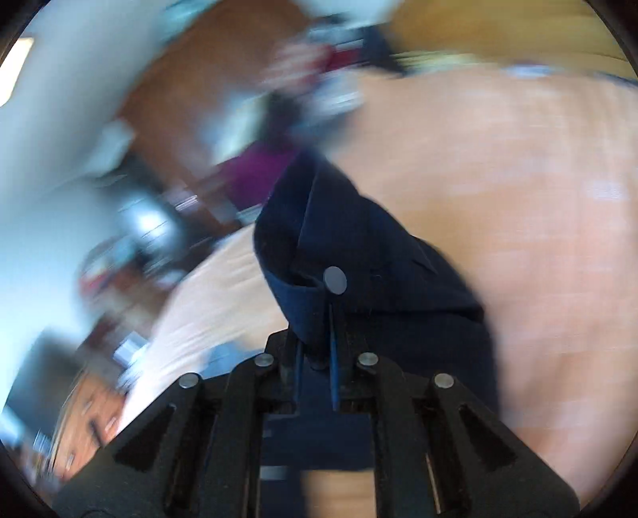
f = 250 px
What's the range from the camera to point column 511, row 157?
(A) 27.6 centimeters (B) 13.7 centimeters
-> A
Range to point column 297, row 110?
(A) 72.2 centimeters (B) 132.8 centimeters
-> B
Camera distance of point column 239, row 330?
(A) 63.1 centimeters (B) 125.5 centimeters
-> A
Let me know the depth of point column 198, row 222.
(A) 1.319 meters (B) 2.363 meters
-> B
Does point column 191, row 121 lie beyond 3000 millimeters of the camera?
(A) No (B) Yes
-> A
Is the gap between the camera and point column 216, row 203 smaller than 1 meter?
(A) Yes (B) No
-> B
